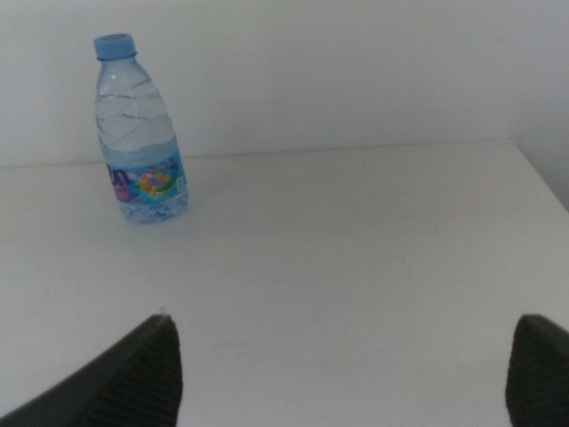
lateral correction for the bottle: left 164 millimeters
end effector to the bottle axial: 368 millimeters
